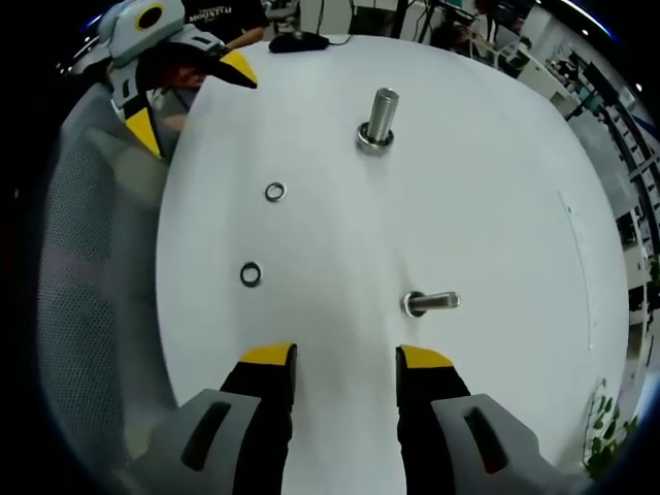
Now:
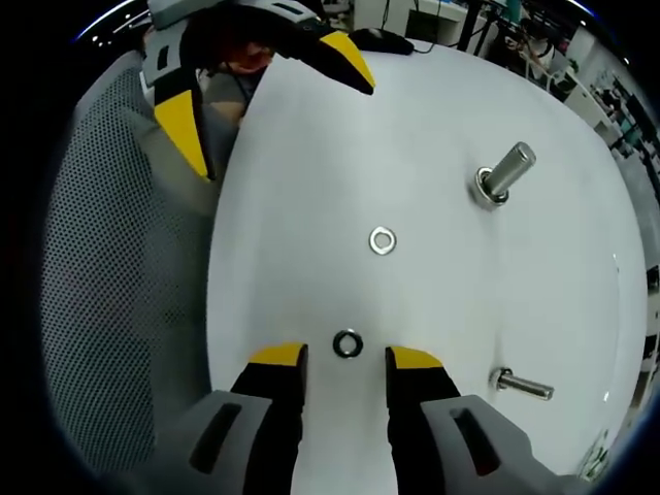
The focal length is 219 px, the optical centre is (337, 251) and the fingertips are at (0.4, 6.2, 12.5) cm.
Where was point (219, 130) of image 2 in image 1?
[167, 137]
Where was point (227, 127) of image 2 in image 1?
[172, 134]
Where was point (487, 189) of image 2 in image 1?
[370, 137]
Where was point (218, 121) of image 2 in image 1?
[167, 131]
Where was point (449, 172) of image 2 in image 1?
[339, 134]
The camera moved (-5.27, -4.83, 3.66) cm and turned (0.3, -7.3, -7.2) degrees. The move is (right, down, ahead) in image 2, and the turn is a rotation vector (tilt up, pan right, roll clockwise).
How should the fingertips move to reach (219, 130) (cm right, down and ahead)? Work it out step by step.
Match in image 1: (167, 137)
Lens distortion: too large to triangulate
Estimated depth: about 17.0 cm
Right of the camera: about -11.8 cm
Down from the camera: about -12.1 cm
Offset = (right, down, depth) - fingertips = (-11.8, -12.1, 17.0) - (0.4, 6.2, 12.5) = (-12.2, -18.3, 4.5) cm
If I closed now, would that point be between the fingertips? no
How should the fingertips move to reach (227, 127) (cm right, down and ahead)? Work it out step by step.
Match in image 1: (172, 134)
Lens distortion: too large to triangulate
Estimated depth: about 17.7 cm
Right of the camera: about -11.3 cm
Down from the camera: about -12.7 cm
Offset = (right, down, depth) - fingertips = (-11.3, -12.7, 17.7) - (0.4, 6.2, 12.5) = (-11.7, -18.9, 5.2) cm
If I closed now, would that point be between the fingertips? no
